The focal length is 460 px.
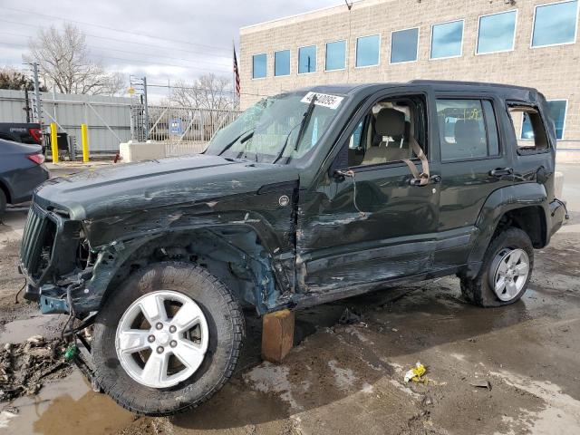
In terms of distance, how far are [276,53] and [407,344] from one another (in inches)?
1200

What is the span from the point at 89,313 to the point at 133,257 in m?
0.48

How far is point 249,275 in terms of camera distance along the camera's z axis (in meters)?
3.01

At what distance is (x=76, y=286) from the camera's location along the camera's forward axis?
2463 millimetres

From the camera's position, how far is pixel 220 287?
2.70 metres

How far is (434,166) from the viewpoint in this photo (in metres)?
3.62

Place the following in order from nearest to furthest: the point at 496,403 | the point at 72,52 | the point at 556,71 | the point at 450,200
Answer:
the point at 496,403 → the point at 450,200 → the point at 556,71 → the point at 72,52

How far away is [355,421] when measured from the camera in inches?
107

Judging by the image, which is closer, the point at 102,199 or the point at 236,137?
the point at 102,199

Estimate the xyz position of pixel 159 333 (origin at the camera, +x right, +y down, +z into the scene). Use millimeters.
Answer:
(-739, 657, 2605)

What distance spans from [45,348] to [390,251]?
267 cm

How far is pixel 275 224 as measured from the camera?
2918 mm

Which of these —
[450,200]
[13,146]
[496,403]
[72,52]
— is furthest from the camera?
[72,52]

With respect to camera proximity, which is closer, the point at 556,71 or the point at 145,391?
the point at 145,391

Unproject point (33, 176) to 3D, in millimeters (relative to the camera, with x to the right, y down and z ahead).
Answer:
(-4215, -679, 7598)

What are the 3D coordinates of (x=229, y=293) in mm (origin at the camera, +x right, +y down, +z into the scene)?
(-356, 447, 2727)

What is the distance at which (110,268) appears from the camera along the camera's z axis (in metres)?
2.50

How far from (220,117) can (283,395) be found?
17512 millimetres

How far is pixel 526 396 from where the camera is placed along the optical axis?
302 cm

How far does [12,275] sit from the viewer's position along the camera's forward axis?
509 centimetres

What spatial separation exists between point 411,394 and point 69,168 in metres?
15.1

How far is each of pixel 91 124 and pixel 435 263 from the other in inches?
798
